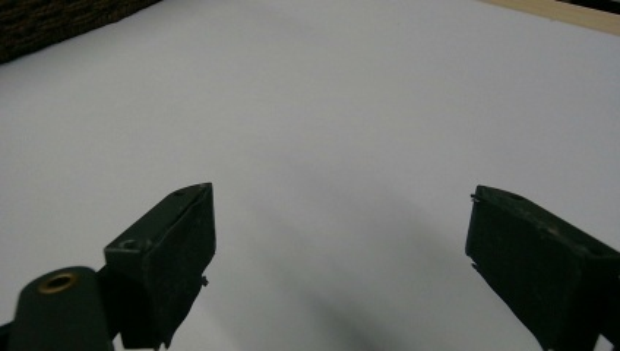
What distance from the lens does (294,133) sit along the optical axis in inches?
8.59

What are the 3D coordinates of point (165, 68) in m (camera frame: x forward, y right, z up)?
(0.274, -0.124, 0.093)

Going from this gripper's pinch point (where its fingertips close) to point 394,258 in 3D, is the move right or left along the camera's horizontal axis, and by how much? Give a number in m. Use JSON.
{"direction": "right", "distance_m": 0.034}

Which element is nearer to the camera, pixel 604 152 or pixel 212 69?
pixel 604 152

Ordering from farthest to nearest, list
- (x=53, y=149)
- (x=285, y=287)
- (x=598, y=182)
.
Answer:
1. (x=53, y=149)
2. (x=598, y=182)
3. (x=285, y=287)

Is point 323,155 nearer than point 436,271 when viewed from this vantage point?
No

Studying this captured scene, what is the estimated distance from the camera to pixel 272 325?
5.69 inches

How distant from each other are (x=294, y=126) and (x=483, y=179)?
12.4 centimetres

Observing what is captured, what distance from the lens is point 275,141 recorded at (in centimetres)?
21.5

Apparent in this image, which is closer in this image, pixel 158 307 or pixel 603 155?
pixel 158 307

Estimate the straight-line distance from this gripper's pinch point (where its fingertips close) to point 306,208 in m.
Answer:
0.071

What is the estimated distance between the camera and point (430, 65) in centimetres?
25.8

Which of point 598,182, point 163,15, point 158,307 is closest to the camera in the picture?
point 158,307

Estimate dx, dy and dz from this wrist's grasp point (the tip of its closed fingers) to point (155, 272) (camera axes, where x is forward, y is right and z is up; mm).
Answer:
(-47, -41, -14)

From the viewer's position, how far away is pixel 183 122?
0.758 ft

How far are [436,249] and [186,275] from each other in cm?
12.8

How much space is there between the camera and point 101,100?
0.825 ft

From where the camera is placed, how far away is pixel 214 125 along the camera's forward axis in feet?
0.748

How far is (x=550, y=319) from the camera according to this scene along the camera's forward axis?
6.8cm

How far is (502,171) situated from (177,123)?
8.60 inches

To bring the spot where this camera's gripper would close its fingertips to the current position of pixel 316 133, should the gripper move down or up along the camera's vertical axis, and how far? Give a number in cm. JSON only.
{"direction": "up", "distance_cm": 3.5}

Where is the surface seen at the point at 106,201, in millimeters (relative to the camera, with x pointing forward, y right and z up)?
(192, -124, -16)

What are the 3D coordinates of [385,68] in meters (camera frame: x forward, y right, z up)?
(0.258, 0.062, 0.087)

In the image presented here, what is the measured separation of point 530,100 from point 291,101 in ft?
0.565

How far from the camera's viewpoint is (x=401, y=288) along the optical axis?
151 mm

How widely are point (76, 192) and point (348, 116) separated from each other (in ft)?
0.602

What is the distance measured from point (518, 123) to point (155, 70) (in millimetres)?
285
